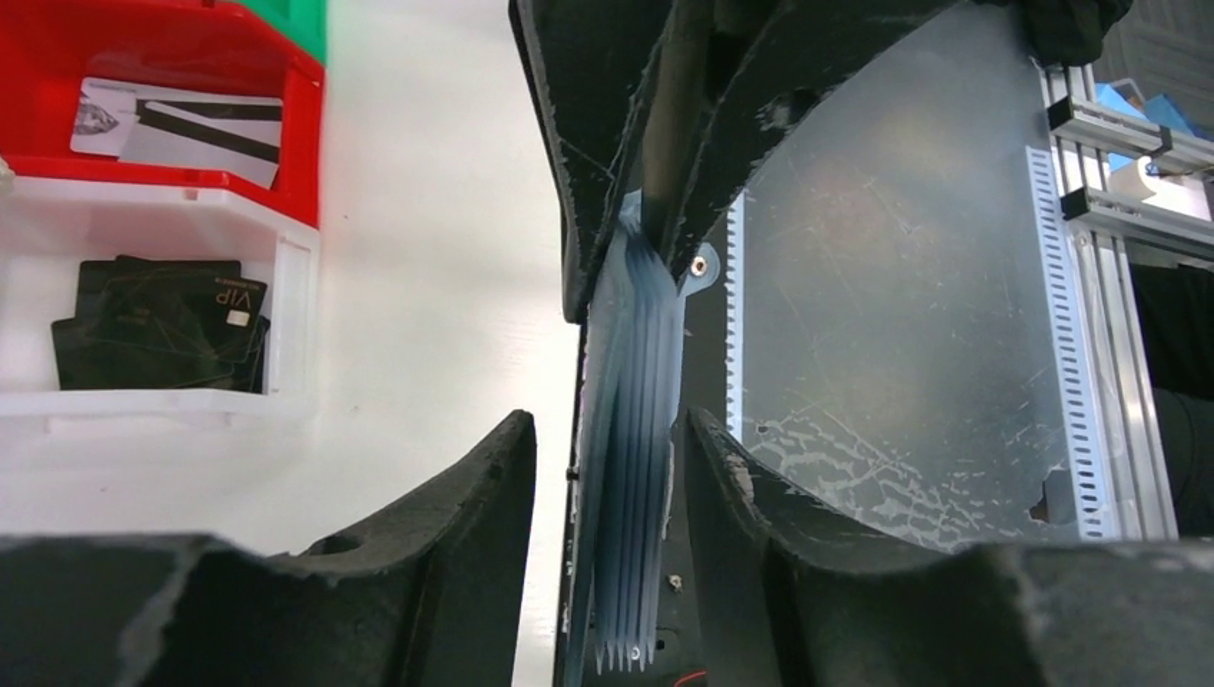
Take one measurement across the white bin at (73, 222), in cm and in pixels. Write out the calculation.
Real size ≈ 12.0 cm
Edge pixels: (159, 186), (159, 414)
Apparent size = 414 - 186 = 228 px
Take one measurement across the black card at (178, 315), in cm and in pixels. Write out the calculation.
Real size ≈ 4.9 cm
Edge pixels: (172, 351), (186, 272)
Apparent size = sqrt((186 - 172)^2 + (351 - 272)^2) = 80 px
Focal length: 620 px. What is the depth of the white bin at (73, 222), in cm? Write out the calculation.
Depth = focal length * real size / apparent size = 620 * 12.0 / 228 = 32.6 cm
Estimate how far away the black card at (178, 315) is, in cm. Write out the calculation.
Depth = focal length * real size / apparent size = 620 * 4.9 / 80 = 38.0 cm
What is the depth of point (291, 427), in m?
0.383
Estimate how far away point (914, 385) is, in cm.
53.3
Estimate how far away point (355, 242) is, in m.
0.423
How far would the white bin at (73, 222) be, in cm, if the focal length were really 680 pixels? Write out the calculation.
Depth = focal length * real size / apparent size = 680 * 12.0 / 228 = 35.8 cm
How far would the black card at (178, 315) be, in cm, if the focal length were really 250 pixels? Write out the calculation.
Depth = focal length * real size / apparent size = 250 * 4.9 / 80 = 15.3 cm
